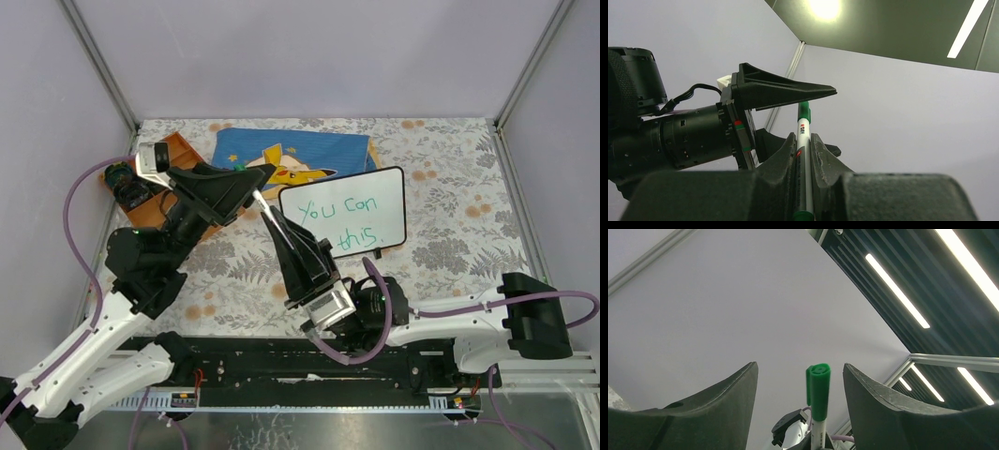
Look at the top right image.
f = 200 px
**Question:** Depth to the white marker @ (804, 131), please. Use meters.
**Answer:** The white marker @ (804, 131) sits about 0.140 m away.

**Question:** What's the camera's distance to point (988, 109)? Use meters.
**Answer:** Close to 0.615 m.

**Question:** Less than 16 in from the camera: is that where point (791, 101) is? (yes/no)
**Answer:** Yes

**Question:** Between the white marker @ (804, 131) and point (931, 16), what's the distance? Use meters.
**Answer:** The distance is about 1.434 m.

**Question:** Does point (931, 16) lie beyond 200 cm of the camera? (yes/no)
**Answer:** No

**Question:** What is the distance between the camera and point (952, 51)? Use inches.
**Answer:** It's roughly 48.0 in from the lens.

